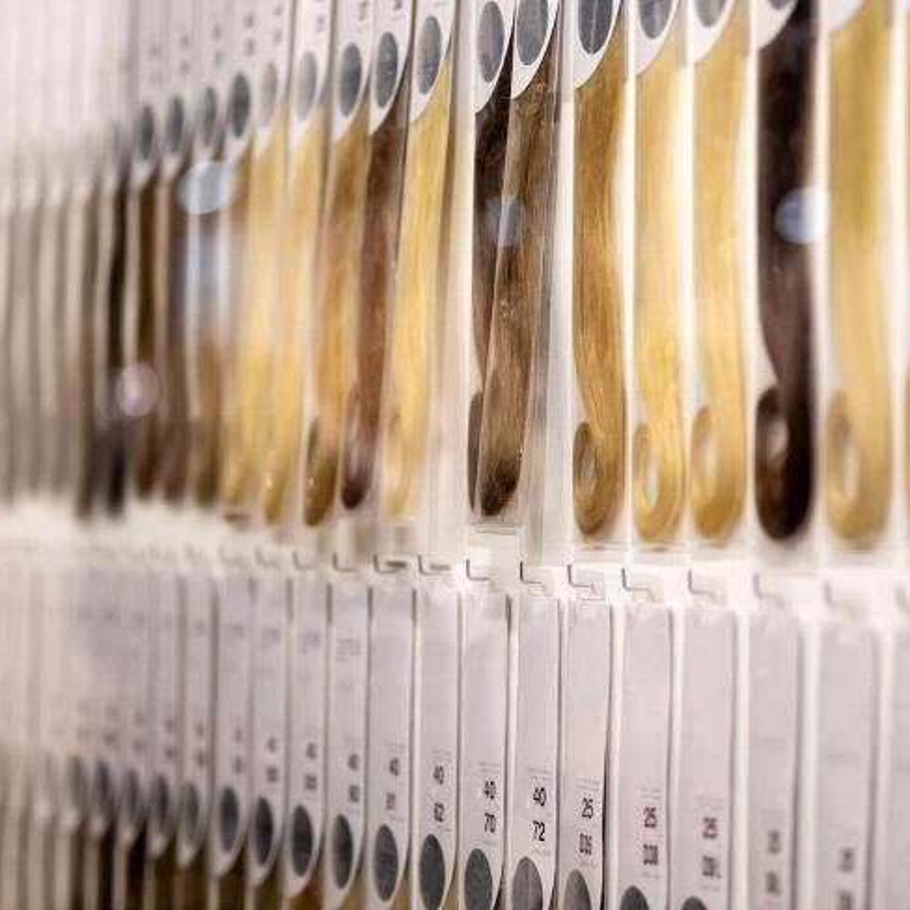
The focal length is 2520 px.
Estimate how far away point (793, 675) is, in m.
1.053
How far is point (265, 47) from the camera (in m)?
1.335
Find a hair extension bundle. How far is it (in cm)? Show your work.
Position in the image: (375, 254)
Opposite edges: (353, 508), (398, 8)
Apparent size = √((398 - 353)² + (508 - 8)²) = 502 px
Real size ≈ 25.0 cm
Distance = focal length × real size / apparent size = 2520 × 25.0 / 502 = 125.5 cm
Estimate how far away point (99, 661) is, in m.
1.453
